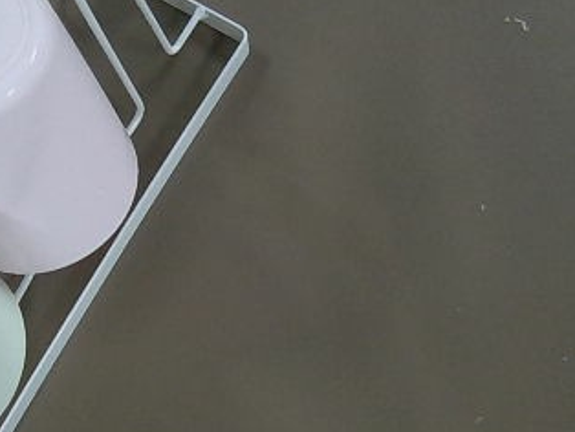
Prompt: Not the pixel distance, the real one: how far is pixel (196, 387) from pixel (411, 167), in m?
Response: 0.140 m

Prompt: Assess if pixel (83, 66) is at a larger distance from the camera than pixel (196, 387). (Y/N)
Response: N

Prompt: Is pixel (209, 220) more distant from the camera than 0.68 m? (Y/N)
Response: N

Prompt: Along the viewing direction, how far away is pixel (387, 277), in m?
Response: 0.385 m

Prompt: Check whether the distance from the camera to pixel (403, 288) is below 0.6 m. (Y/N)
Response: Y

Prompt: distance camera pixel (330, 215)
(Unit: m)
Response: 0.394 m

Prompt: Estimate the camera's range to pixel (411, 167). (Unit: m)
Response: 0.400 m

